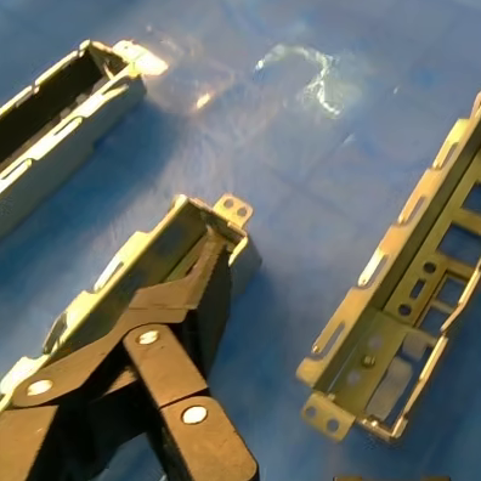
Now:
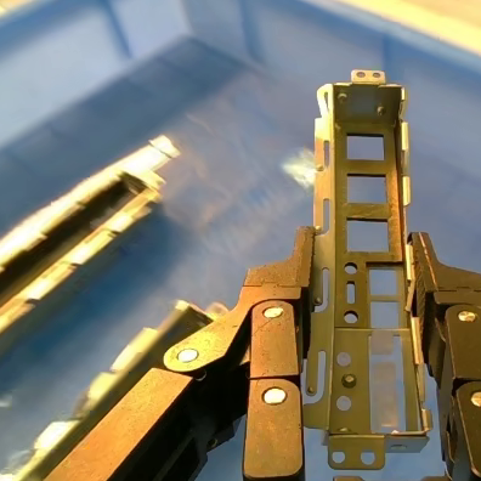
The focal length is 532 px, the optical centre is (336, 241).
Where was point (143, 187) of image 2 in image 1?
[120, 65]
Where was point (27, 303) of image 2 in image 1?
out of view
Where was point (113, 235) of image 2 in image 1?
[81, 120]
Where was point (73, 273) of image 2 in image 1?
[30, 171]
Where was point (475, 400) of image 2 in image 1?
on the gripper
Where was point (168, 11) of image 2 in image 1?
out of view
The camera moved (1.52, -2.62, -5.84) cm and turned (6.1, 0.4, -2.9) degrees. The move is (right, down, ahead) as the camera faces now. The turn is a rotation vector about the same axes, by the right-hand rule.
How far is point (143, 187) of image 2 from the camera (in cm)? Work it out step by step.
Same point in image 1: (120, 65)
Lens distortion: small
Without the rotation = (120, 65) rotated by (-6.1, -0.4, 2.9) degrees = (130, 115)
Parallax in y = 115 - 187 = -72 px
Pixels from centre = 115 - 241 = -126 px
Depth = (focal length * move down - pixels from centre * move ahead) / parallax = (532 * (-2.62) - (-126) * (-5.84)) / (-72) = (-1393.84 - 735.84) / (-72) = -2129.68 / (-72) = 29.6 cm
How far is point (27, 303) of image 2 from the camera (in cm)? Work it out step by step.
Same point in image 1: out of view, so can't triangulate
Depth by eye ~ 24.9 cm
